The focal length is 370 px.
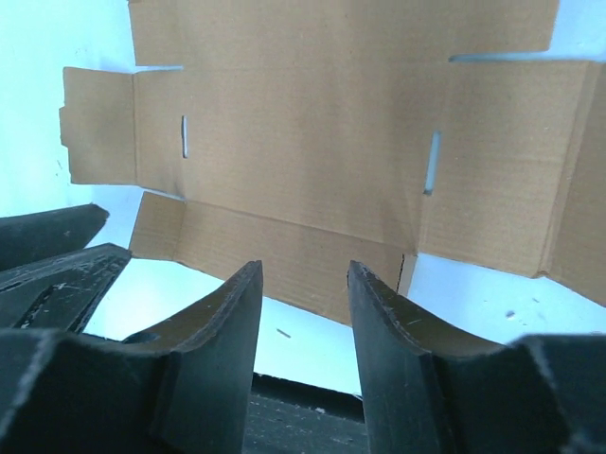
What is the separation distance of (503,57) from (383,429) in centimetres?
14.9

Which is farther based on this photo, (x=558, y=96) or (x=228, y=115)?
(x=228, y=115)

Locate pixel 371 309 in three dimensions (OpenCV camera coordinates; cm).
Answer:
(1.8, 2.2, 10.3)

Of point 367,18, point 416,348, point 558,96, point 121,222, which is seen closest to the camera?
point 416,348

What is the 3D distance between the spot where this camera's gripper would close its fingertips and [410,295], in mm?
75

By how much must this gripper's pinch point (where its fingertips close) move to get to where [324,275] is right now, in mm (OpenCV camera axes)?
(11, 10, 69)

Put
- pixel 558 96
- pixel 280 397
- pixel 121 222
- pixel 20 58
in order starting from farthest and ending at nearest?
1. pixel 20 58
2. pixel 121 222
3. pixel 280 397
4. pixel 558 96

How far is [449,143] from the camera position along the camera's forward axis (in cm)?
16.9

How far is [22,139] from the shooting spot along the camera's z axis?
41.1 centimetres

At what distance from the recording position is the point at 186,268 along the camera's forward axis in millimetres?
296

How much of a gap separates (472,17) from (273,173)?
129 millimetres

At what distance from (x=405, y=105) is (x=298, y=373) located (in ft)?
0.60

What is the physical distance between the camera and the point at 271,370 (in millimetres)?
267

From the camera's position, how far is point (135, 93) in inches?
11.13

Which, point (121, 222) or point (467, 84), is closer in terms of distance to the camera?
point (467, 84)

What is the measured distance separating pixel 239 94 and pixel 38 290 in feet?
0.50

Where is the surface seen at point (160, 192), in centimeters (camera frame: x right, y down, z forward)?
(-11.3, -2.9, 28.3)

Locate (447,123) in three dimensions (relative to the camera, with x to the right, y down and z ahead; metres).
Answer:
(0.064, -0.048, 0.168)

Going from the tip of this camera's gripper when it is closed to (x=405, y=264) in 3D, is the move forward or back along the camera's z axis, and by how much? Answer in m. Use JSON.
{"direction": "forward", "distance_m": 0.042}

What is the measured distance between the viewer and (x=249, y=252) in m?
0.24

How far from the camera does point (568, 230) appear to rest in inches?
5.97

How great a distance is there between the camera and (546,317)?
0.535 ft

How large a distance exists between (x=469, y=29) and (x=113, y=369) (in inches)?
6.95

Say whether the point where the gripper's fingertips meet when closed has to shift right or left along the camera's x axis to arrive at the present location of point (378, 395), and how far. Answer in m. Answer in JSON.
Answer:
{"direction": "right", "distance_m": 0.019}

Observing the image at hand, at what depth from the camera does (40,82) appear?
0.36 meters

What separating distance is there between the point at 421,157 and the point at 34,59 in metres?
0.40

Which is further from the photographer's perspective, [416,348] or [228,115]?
[228,115]
